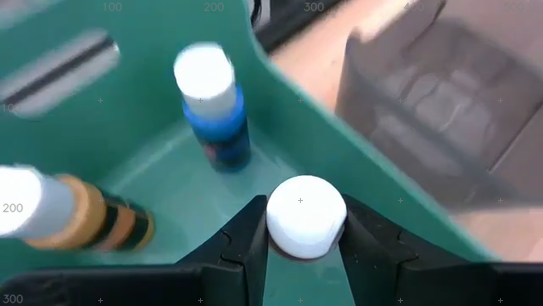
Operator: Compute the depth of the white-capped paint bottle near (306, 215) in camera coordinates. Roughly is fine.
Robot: ~9 cm.
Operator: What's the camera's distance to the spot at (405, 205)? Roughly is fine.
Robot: ~14 cm.
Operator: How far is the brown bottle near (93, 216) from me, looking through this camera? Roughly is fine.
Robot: ~13 cm.
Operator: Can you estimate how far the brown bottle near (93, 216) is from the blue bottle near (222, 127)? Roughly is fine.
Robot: ~8 cm.
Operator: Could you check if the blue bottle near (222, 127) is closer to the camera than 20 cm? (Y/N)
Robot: Y.
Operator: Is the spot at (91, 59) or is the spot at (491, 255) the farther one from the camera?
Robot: The spot at (91, 59).
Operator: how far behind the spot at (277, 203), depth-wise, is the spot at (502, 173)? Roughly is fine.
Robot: ~12 cm.
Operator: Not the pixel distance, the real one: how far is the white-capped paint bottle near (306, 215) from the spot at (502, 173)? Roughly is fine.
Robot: ~21 cm.
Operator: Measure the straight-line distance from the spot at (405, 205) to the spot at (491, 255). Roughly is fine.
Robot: ~4 cm.
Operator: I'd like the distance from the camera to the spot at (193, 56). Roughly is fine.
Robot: ~13 cm.
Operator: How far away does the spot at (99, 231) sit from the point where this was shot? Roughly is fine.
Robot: ~14 cm.
